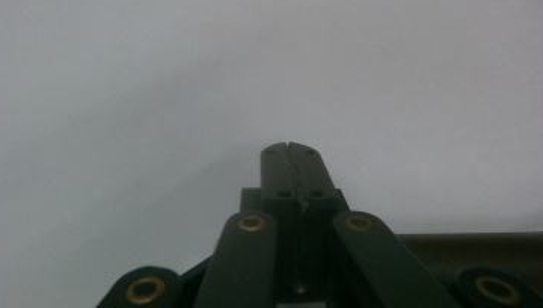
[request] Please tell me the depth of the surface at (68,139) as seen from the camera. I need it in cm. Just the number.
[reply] 12.8
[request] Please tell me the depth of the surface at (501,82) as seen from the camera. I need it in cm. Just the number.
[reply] 15.4
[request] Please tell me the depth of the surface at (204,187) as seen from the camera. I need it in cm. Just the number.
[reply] 12.3
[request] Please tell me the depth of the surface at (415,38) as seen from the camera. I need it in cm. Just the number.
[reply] 16.4
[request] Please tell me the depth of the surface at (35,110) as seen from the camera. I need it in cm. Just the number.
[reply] 13.2
